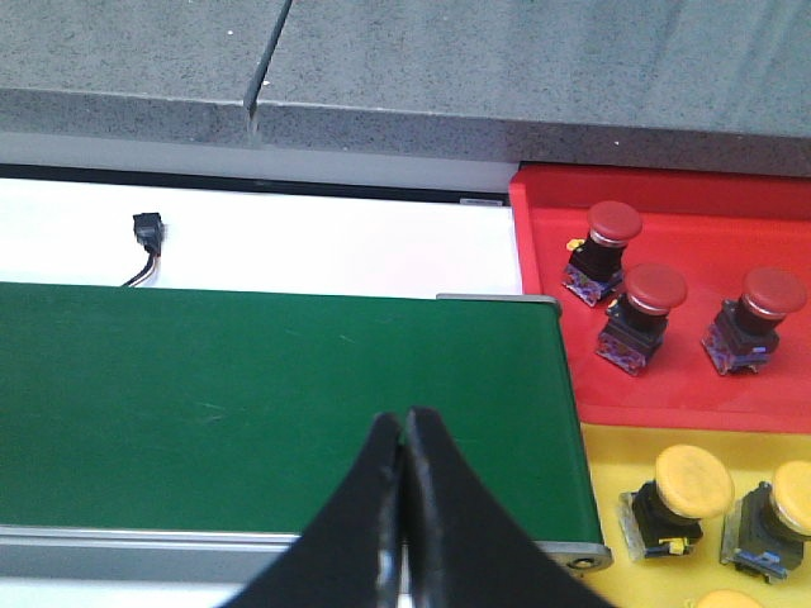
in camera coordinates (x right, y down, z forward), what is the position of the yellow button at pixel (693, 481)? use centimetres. (14.2, 9.4, 30.6)
